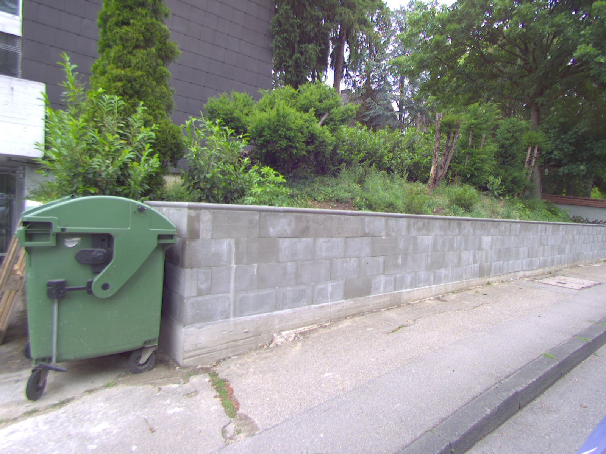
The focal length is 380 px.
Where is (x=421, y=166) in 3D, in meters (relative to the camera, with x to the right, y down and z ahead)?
(3.63, -1.77, 11.29)

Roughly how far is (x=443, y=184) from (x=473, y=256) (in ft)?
15.2

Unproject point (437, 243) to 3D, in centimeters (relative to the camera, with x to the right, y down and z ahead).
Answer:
(211, 24, 580)

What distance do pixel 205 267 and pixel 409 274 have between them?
3119mm

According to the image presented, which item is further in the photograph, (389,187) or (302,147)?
(389,187)

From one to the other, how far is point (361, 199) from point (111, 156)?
4.23m

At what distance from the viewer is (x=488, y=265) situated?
22.7 ft

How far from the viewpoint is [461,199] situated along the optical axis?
9.19 meters

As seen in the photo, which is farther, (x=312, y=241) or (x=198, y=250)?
(x=312, y=241)

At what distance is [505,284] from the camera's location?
22.5 feet

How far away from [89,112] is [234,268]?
2.98m

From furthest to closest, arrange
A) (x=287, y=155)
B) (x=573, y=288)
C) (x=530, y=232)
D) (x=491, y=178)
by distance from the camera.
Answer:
(x=491, y=178) → (x=530, y=232) → (x=573, y=288) → (x=287, y=155)

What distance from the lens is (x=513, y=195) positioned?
13022mm

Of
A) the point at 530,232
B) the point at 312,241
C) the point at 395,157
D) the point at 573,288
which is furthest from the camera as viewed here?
the point at 395,157

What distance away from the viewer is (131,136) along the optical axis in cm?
461

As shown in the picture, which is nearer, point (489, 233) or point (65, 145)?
point (65, 145)

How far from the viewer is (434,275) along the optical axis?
5.79 m

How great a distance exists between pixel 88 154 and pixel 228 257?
2.69 m

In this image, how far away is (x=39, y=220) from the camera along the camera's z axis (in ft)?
8.83

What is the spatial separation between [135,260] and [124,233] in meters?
0.22

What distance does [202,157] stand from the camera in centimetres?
503

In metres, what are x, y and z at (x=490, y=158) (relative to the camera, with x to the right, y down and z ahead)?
(6.79, -2.39, 13.25)

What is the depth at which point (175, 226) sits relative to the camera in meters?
3.18
